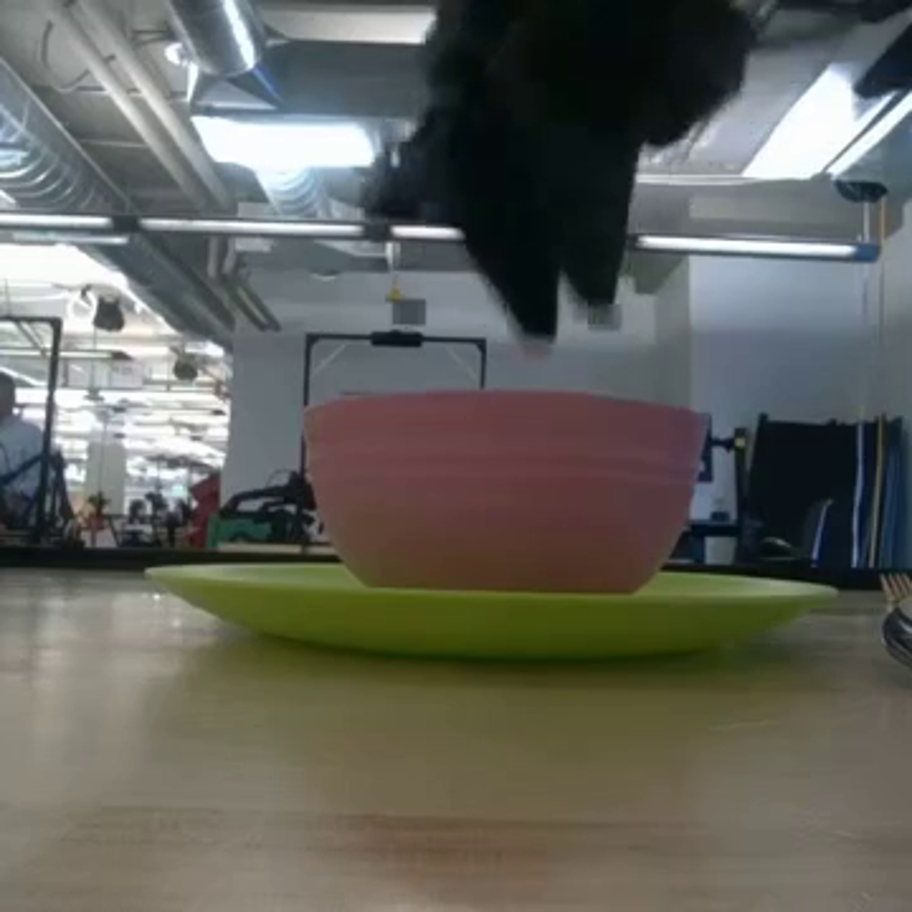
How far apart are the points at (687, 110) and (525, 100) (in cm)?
10.5
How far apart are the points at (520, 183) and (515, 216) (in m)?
0.015
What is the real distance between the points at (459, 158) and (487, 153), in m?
0.012
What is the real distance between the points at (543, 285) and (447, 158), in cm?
5.3
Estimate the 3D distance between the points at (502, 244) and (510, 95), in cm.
4.9
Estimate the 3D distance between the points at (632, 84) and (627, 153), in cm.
2.0
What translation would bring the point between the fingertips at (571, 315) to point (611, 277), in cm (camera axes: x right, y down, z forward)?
1.0, -0.9, -1.3
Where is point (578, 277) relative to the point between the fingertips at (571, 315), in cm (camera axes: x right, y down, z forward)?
0.0, -0.8, -1.7
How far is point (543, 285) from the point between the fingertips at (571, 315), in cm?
2.1
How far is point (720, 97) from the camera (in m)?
0.296
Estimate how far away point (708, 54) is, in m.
0.282
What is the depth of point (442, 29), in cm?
26.6
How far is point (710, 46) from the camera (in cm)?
27.7
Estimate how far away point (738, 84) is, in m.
0.287
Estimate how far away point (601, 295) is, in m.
0.241
